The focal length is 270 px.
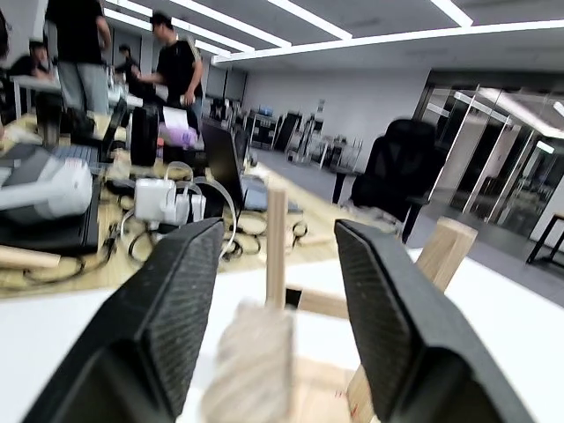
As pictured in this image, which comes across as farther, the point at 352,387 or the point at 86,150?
the point at 86,150

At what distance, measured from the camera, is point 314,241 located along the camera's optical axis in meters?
0.724

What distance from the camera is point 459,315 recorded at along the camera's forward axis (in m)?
0.057

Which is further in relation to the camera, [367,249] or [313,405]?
[313,405]

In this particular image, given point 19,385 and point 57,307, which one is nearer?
point 19,385

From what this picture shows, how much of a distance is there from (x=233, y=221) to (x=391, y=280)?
67.7 cm

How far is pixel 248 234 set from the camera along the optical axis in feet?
2.221

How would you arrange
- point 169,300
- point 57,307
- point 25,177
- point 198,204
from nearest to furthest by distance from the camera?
point 169,300 → point 57,307 → point 25,177 → point 198,204

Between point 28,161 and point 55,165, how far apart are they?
0.035 m

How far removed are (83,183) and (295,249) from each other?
45.4cm

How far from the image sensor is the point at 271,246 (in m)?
0.186

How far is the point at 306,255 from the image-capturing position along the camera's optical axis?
0.656 meters

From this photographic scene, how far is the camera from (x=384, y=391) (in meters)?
0.063

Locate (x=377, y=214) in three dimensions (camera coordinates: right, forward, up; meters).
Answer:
(0.665, 1.820, 0.024)

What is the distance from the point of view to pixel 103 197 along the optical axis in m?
0.678

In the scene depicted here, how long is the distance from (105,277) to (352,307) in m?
0.449

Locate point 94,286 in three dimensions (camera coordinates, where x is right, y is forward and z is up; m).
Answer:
(-0.271, 0.392, -0.101)

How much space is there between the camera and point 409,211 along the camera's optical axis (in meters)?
1.580

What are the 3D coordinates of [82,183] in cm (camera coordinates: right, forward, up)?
(-34.5, 46.7, 5.9)

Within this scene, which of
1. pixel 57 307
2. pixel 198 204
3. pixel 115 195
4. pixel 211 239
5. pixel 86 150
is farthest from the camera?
pixel 86 150

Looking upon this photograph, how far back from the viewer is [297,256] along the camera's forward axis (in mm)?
639

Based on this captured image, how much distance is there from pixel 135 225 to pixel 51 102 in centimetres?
76.7

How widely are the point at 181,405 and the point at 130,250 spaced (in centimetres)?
46.7
